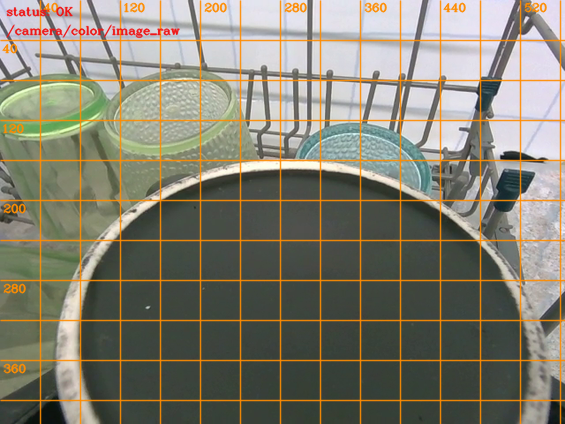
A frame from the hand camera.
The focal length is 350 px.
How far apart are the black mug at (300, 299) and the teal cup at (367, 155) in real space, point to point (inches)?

3.3

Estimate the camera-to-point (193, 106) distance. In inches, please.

6.2

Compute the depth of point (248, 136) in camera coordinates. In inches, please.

6.5

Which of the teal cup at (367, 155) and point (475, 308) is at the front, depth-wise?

point (475, 308)

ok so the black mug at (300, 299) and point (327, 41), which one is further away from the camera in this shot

point (327, 41)

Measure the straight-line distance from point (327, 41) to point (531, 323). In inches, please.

13.8

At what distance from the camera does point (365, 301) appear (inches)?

3.2

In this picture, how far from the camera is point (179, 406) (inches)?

2.4

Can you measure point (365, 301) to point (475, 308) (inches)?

1.0

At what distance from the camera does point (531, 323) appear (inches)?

3.1

